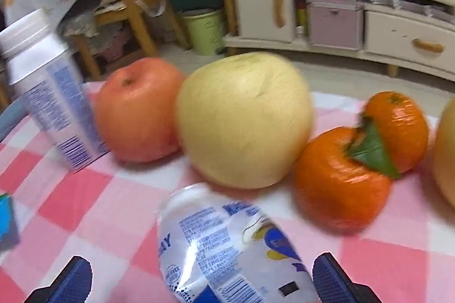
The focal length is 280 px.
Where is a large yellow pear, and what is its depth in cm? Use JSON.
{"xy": [244, 120], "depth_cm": 12.5}
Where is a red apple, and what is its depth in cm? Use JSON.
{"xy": [138, 111], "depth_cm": 16.8}
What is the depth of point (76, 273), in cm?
9.2
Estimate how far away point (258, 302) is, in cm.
9.6
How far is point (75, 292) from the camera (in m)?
0.09
